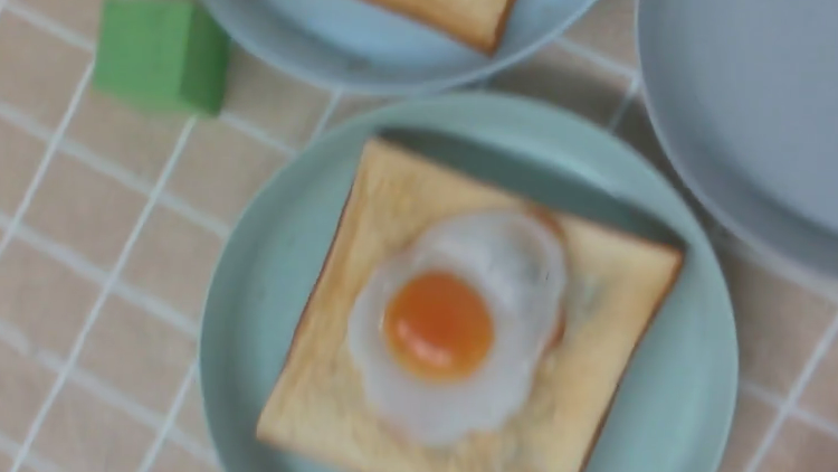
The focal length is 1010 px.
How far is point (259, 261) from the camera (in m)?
0.380
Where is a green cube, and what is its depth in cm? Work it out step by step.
Pixel: (163, 45)
Edge pixels: (98, 44), (227, 63)
Span in pixels = √((227 - 98)² + (63 - 44)²) = 130 px
True span ≈ 4.7 cm
Depth = focal length · true span / span in pixels = 1010 · 4.7 / 130 = 36.5 cm
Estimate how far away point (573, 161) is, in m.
0.353
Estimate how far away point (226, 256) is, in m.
0.368
